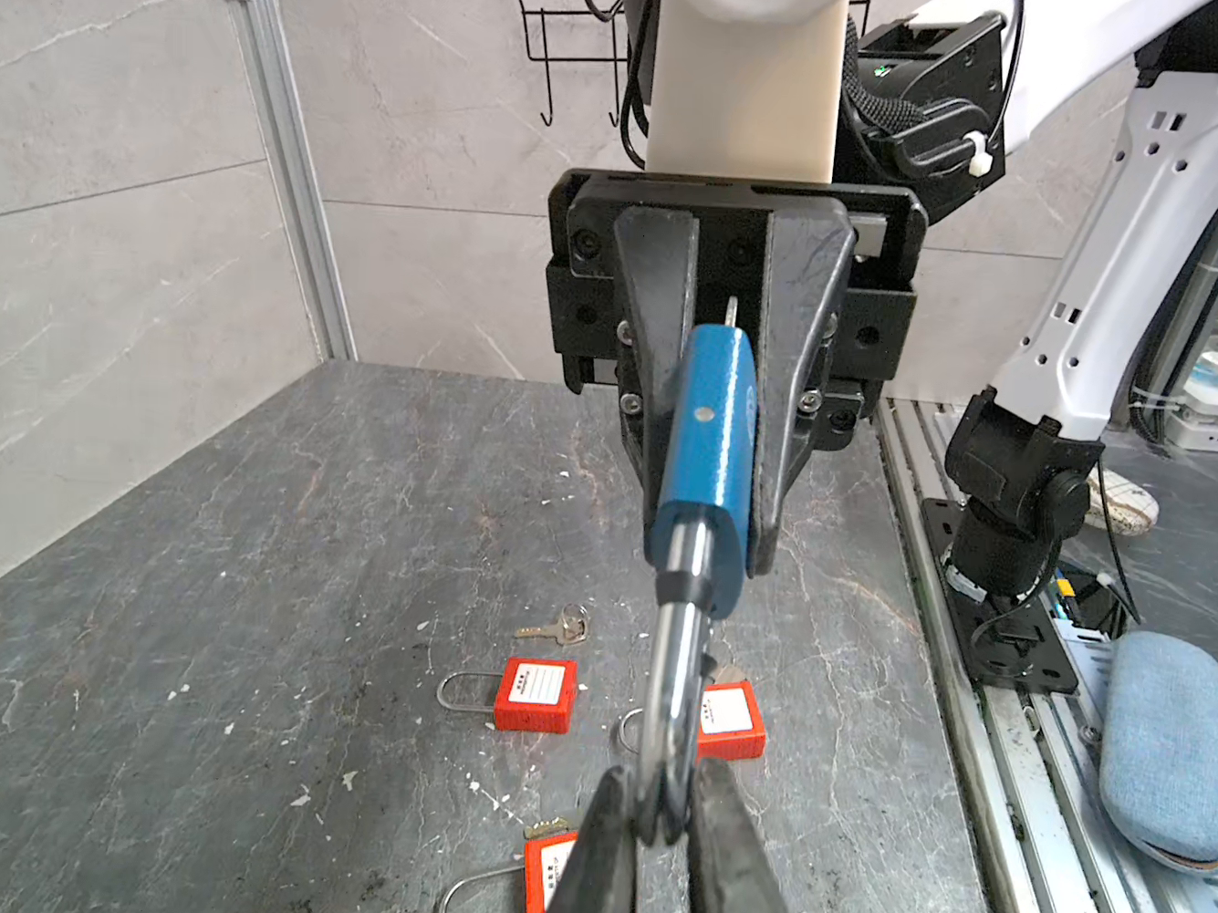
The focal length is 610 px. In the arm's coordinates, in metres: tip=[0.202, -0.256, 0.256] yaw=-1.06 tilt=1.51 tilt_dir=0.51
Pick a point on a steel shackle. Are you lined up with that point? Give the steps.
Steel shackle: at (674, 679)
Spot straight below the gripper: (657, 813)
Offset right in the picture ≈ 0.003 m
Offset up in the picture ≈ 0.004 m
Picture right, in the arm's axes = (cos(yaw), sin(yaw)) = (cos(-1.06), sin(-1.06)) = (0.489, -0.872)
Picture up, in the arm's axes = (-sin(yaw), cos(yaw)) = (0.872, 0.489)
Move = offset right * picture right + offset up * picture up = 0.003 * (0.489, -0.872) + 0.004 * (0.872, 0.489) = (0.005, -0.001) m
Target = tip + move = (0.202, -0.256) + (0.005, -0.001) = (0.207, -0.257) m
Distance to move = sqrt(0.005^2 + (-0.001)^2) = 0.005 m
Lined up (within 0.02 m)? 0.005 < 0.02, so yes
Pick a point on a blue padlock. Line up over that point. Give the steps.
Blue padlock: at (713, 433)
Spot straight below the gripper: (657, 813)
Offset right in the picture ≈ 0.010 m
Offset up in the picture ≈ 0.026 m
Picture right, in the arm's axes = (cos(yaw), sin(yaw)) = (cos(-1.06), sin(-1.06)) = (0.489, -0.872)
Picture up, in the arm's axes = (-sin(yaw), cos(yaw)) = (0.872, 0.489)
Move = offset right * picture right + offset up * picture up = 0.010 * (0.489, -0.872) + 0.026 * (0.872, 0.489) = (0.028, 0.004) m
Target = tip + move = (0.202, -0.256) + (0.028, 0.004) = (0.230, -0.252) m
Distance to move = sqrt(0.028^2 + 0.004^2) = 0.028 m
Lined up before moving (within 0.02 m)? 0.028 >= 0.02, so no
